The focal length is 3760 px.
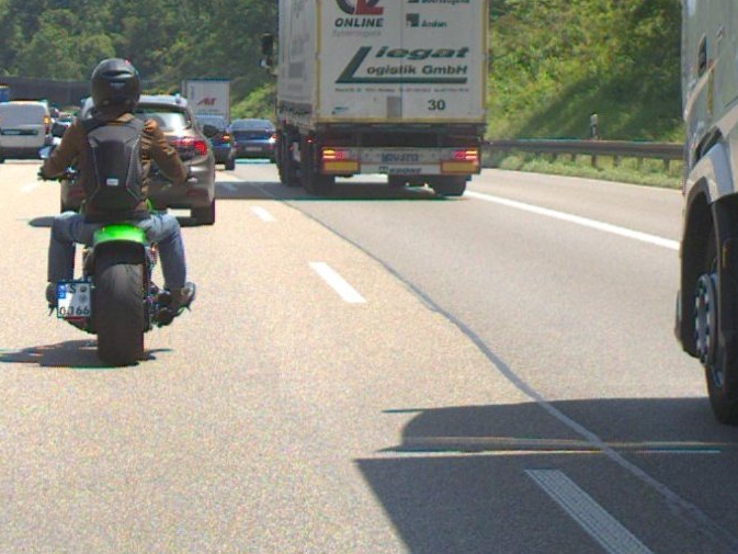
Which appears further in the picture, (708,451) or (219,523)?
(708,451)

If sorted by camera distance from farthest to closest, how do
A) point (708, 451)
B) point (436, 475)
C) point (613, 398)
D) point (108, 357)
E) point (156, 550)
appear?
point (108, 357) > point (613, 398) > point (708, 451) > point (436, 475) > point (156, 550)

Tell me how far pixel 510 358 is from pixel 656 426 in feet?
12.7

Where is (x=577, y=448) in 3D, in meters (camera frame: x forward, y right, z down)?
(15.88, 0.87, 0.71)

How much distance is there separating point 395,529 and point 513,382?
663cm

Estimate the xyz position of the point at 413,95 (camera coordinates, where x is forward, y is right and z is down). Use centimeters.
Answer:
(5474, 66, -261)

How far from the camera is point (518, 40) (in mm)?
54508

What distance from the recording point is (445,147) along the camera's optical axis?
180 feet

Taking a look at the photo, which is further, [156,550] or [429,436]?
[429,436]

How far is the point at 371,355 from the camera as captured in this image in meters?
21.3

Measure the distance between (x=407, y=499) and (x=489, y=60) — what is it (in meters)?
41.1

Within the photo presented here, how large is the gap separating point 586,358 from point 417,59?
3392cm

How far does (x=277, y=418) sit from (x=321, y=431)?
636 mm

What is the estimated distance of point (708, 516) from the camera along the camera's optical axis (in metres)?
13.4

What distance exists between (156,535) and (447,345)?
9765 millimetres

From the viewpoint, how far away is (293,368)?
20299 millimetres

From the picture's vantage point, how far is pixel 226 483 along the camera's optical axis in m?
14.4

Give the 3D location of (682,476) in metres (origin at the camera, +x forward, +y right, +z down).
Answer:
(14.88, 1.23, 0.78)

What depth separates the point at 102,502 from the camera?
13644 mm

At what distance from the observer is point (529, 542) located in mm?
12493

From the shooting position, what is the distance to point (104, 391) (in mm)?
18794

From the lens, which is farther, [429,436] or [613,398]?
[613,398]

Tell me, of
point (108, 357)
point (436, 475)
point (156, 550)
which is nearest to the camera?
point (156, 550)
